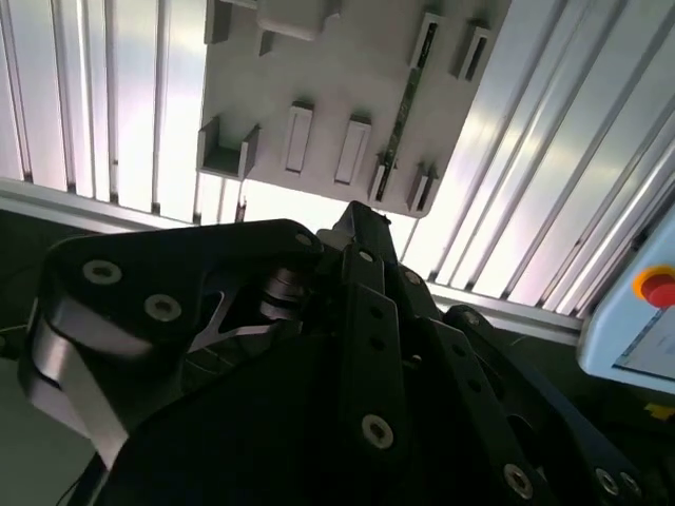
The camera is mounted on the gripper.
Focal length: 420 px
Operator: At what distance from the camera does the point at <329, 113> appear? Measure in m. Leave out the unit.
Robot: 0.334
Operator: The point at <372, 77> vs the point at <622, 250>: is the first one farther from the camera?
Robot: No
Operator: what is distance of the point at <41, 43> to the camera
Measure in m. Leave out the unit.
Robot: 0.324
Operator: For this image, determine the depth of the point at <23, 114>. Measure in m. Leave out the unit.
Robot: 0.355
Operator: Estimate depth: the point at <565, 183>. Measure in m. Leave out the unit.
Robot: 0.363
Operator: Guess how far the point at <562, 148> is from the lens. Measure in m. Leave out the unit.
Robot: 0.347
